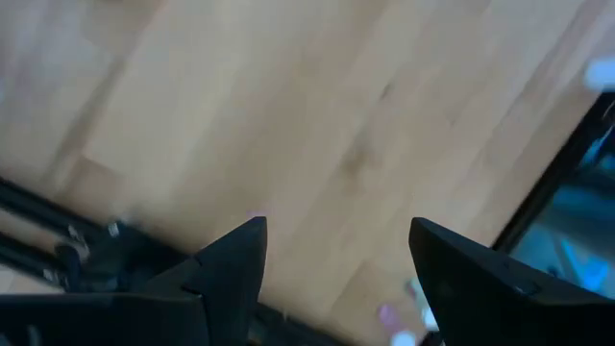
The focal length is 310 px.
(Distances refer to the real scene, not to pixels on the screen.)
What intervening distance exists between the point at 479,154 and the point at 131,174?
1.314 feet

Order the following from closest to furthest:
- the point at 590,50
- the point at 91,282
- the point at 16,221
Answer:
the point at 91,282
the point at 16,221
the point at 590,50

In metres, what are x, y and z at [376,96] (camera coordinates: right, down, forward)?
(0.073, -0.088, 0.344)

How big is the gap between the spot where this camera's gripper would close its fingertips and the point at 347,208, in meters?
0.262

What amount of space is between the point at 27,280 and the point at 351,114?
39.5 centimetres

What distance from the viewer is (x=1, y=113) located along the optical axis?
303 millimetres

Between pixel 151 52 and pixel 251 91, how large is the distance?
0.104m

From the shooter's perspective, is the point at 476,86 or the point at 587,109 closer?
the point at 476,86

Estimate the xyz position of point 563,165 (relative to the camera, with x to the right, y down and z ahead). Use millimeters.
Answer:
(320, -13, 388)

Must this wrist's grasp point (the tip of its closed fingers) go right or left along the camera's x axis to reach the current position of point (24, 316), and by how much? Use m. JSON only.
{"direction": "left", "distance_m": 0.043}

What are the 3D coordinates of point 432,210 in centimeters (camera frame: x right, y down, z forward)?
(15.1, 4.3, 38.3)

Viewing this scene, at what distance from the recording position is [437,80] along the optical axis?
0.348m

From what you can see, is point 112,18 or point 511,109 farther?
point 511,109

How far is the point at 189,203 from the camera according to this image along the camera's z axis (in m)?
0.345

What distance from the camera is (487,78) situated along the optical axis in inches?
13.98

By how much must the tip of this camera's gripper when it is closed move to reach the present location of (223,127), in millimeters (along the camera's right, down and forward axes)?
(-103, -71, 222)

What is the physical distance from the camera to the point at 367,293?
0.397 m

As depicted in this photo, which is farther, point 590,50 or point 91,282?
point 590,50

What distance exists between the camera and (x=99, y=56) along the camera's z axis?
30.3cm

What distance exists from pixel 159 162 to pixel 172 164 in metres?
0.014

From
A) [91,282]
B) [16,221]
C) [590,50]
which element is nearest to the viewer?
[91,282]

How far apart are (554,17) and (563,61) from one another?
0.169 ft

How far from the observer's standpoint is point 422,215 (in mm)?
383

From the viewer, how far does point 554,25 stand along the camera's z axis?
0.351 metres

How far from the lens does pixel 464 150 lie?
37.1cm

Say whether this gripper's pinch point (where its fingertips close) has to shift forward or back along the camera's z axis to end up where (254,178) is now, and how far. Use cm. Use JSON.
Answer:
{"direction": "forward", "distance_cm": 23.8}
